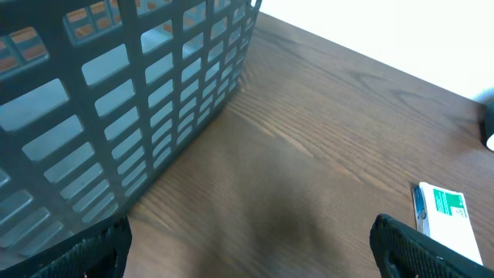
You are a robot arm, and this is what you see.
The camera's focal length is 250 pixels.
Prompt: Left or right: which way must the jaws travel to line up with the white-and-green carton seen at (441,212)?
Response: right

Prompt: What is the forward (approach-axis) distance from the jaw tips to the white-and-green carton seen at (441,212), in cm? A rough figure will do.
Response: 16

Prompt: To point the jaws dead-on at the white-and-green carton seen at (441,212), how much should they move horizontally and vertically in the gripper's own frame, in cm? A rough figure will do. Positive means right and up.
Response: (23, -14)

